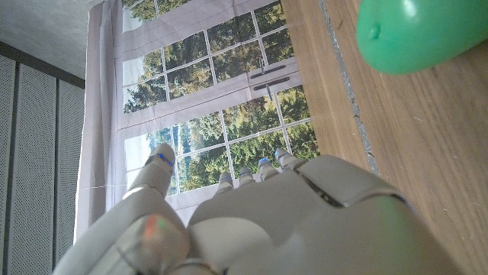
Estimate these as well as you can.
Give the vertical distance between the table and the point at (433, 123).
It's 0.0 cm up.
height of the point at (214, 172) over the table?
It's 33.9 cm up.
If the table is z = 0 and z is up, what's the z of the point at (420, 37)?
It's 6.4 cm up.
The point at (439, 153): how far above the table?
Its height is 0.0 cm.
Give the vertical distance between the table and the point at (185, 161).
It's 43.6 cm up.
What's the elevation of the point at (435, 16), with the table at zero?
Its height is 6.1 cm.
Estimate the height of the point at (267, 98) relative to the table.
It's 11.8 cm up.
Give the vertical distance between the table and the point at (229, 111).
Its height is 25.6 cm.
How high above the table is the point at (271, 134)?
It's 13.0 cm up.
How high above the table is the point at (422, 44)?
Its height is 6.2 cm.
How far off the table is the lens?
The camera is at 15.3 cm.
